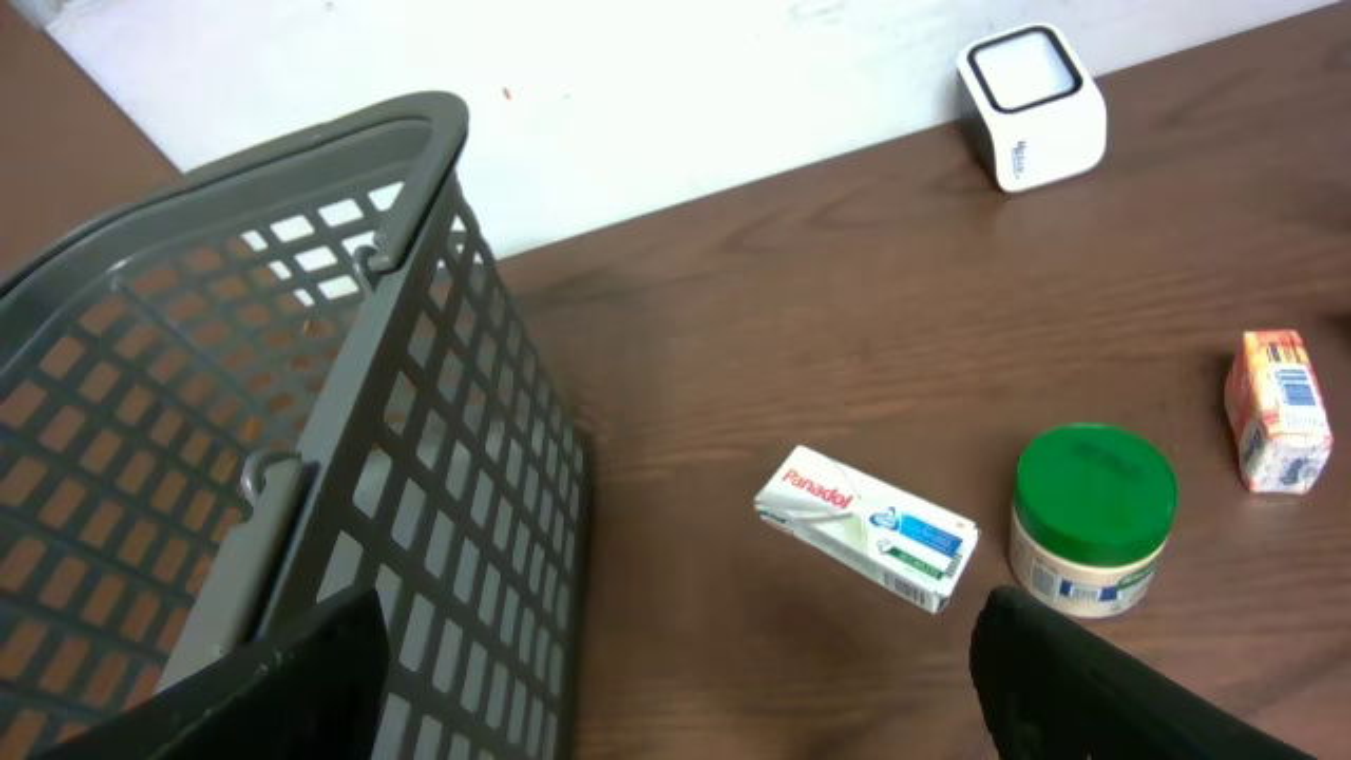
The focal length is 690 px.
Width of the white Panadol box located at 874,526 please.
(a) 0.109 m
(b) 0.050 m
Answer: b
